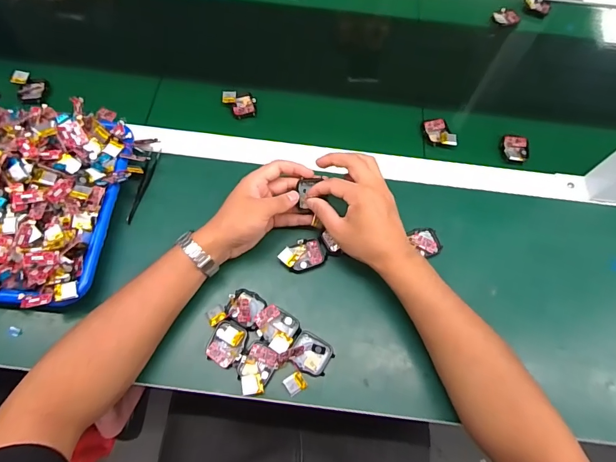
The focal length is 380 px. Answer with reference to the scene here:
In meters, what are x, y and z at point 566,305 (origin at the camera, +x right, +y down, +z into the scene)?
(0.306, 0.088, 0.455)

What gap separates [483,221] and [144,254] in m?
0.445

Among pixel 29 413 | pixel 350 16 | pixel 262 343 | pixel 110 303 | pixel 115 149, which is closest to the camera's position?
pixel 29 413

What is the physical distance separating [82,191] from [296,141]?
11.85 inches

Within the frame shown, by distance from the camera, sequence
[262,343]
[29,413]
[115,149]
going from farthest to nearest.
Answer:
1. [115,149]
2. [262,343]
3. [29,413]

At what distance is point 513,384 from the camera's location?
35.6 cm

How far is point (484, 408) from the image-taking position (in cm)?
36.1

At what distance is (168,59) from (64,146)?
921 millimetres

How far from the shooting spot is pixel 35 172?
1.400ft

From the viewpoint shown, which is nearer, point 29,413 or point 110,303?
point 29,413

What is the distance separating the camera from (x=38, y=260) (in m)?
0.394

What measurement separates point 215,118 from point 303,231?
0.743 ft

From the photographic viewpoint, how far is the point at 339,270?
47.1 centimetres

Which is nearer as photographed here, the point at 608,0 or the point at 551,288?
the point at 551,288

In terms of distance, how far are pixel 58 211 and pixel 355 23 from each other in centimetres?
95.8

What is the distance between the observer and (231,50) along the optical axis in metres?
1.217

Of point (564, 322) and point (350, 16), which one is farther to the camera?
point (350, 16)

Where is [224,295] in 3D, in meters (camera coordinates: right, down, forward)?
(-0.100, 0.076, 0.453)

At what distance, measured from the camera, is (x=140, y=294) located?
0.391 m

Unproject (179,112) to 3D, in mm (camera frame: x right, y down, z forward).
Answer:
(-188, -173, 557)

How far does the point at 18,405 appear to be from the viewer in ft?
1.098

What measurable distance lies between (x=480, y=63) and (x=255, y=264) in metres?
0.759

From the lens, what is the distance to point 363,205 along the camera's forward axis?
15.72 inches
